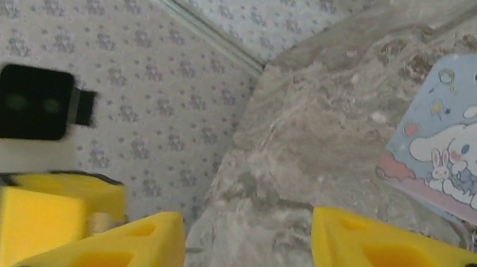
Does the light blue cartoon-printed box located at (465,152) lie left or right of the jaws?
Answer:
Should be right.
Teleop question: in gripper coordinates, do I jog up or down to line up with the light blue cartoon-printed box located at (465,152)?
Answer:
Go down.
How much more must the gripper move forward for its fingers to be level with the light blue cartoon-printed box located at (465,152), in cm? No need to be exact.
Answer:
Looks like 15 centimeters.
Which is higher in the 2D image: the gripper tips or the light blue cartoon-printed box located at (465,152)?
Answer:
The light blue cartoon-printed box located at (465,152) is higher in the 2D image.
